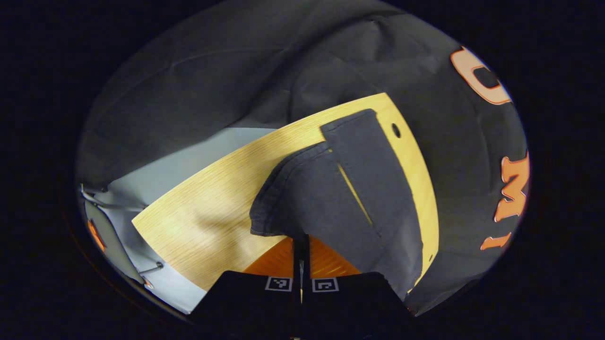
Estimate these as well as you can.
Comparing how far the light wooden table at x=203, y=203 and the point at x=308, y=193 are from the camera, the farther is the point at x=308, y=193.
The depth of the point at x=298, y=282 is 0.063 metres.
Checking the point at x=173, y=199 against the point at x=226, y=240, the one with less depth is the point at x=173, y=199.
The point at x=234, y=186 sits 0.174 metres from the camera.
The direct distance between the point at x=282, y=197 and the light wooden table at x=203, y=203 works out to 0.106 metres.
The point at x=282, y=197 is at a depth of 0.203 metres.
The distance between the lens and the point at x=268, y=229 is 0.181 metres.
